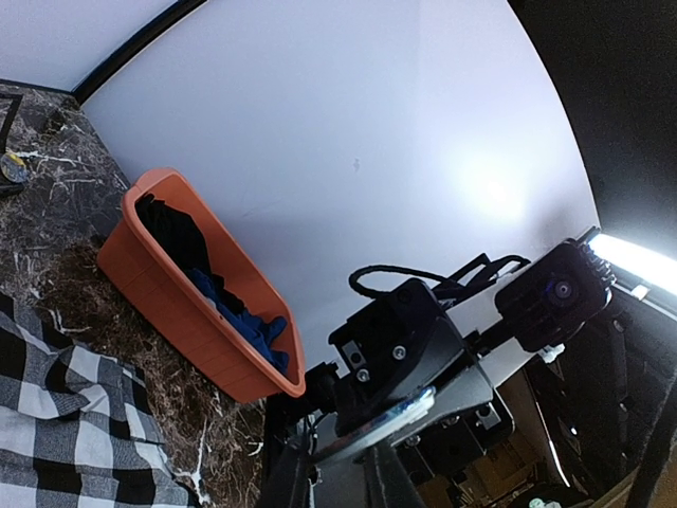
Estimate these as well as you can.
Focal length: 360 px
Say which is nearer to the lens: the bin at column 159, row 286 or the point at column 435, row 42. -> the bin at column 159, row 286
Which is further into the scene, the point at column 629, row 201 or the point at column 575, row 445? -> the point at column 575, row 445
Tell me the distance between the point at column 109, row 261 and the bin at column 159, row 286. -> 75 mm
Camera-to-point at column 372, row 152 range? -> 744 mm
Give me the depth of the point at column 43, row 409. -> 197 mm
